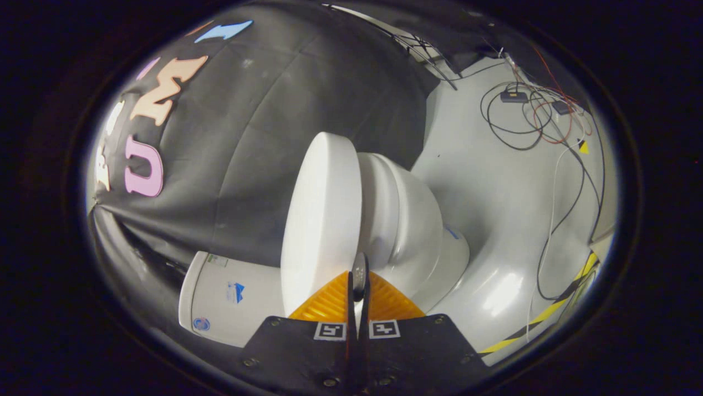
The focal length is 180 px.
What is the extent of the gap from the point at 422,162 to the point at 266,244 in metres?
0.821

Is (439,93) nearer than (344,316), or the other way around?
(344,316)

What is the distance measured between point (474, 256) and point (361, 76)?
2.559 feet

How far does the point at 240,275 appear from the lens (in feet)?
1.348

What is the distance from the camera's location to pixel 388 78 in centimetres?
58.0

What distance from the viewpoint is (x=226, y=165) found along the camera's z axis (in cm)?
55.3

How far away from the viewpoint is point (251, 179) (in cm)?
61.2

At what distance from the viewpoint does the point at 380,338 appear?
5.4 cm

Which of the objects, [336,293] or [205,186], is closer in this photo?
[336,293]

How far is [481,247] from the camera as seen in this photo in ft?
1.212

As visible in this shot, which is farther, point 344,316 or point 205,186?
point 205,186

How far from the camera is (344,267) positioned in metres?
0.138

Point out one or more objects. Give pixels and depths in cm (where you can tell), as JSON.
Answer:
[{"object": "pale grey floor", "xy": [496, 191], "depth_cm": 39.1}, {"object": "toilet lid", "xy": [322, 220]}, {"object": "white toilet bowl", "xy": [408, 220]}, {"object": "black cloth wall", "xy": [264, 109], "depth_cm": 51.0}, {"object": "cistern", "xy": [230, 297], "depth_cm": 31.6}]

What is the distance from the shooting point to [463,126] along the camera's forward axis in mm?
574

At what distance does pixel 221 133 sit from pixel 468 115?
956 millimetres

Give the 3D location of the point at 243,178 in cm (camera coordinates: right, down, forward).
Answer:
(-40.8, -8.7, 59.9)

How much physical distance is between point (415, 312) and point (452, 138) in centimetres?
74.3

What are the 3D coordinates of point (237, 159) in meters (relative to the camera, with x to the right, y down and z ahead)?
(-0.420, -0.164, 0.560)
